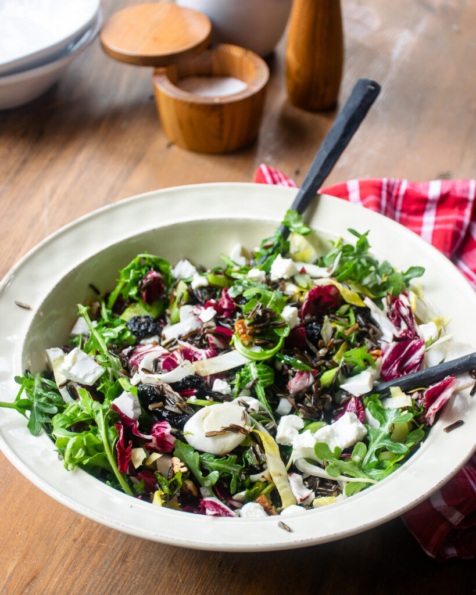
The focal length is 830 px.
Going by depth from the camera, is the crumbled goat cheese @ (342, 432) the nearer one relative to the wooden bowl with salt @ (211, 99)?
Yes.
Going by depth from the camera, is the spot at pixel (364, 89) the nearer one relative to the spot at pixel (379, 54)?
Yes.
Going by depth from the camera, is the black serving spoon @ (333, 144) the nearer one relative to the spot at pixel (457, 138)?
Yes.
